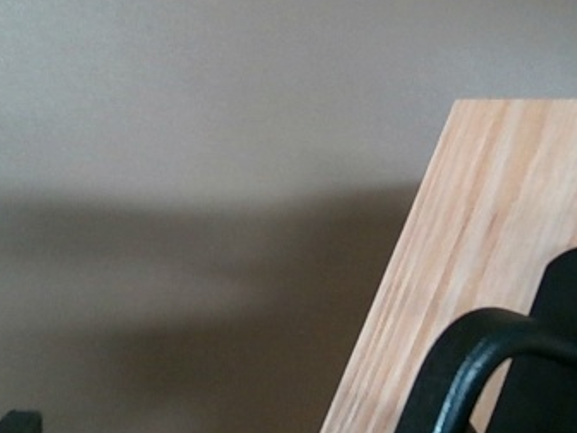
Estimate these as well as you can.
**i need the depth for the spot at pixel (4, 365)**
Approx. 33.9cm.

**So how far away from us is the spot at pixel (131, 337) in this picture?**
Approx. 36.4cm.

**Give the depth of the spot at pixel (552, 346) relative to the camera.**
Approx. 13.9cm.

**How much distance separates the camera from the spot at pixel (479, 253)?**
Approx. 19.0cm.

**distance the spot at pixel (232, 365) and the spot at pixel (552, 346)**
Approx. 27.3cm.

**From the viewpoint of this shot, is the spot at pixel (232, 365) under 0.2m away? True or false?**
False.

